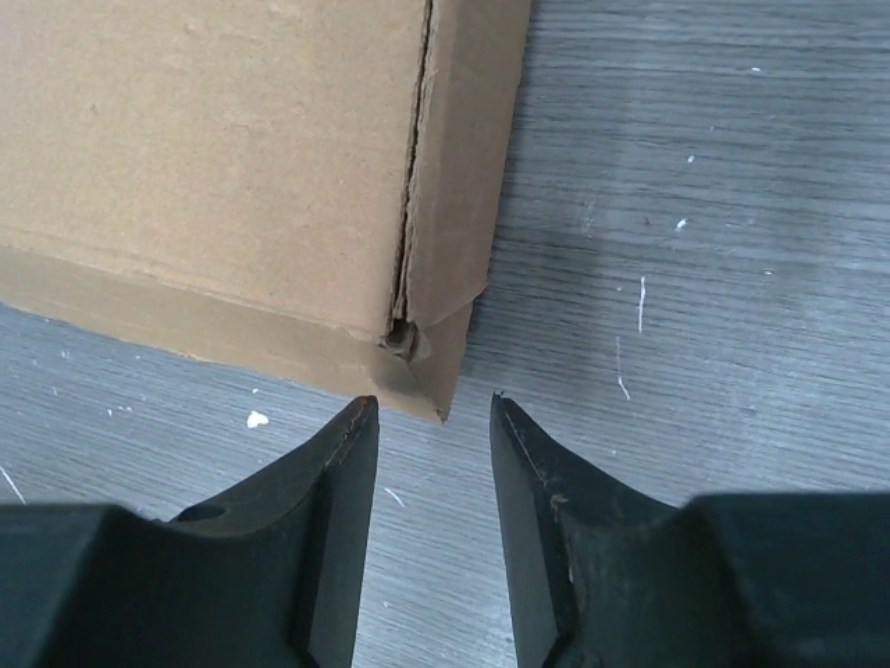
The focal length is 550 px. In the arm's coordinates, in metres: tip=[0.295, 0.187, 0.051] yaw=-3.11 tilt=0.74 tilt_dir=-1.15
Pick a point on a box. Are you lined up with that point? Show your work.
Box: pixel (252, 184)
Where the gripper would land if lowered straight down: (439, 396)
Error right in the picture ≈ -0.032 m
Error up in the picture ≈ 0.058 m
Picture right, in the arm's axes = (cos(yaw), sin(yaw)) = (cos(-3.11), sin(-3.11)) = (-1.000, -0.032)
Picture up, in the arm's axes = (-sin(yaw), cos(yaw)) = (0.032, -1.000)
Move = error right × picture right + error up × picture up = -0.032 × (-1.000, -0.032) + 0.058 × (0.032, -1.000) = (0.034, -0.057) m
Target = tip + move = (0.295, 0.187) + (0.034, -0.057) = (0.329, 0.130) m
Length of the move = √(0.034² + (-0.057)²) = 0.066 m
Lined up (within 0.02 m)? 0.066 ≥ 0.02, so no
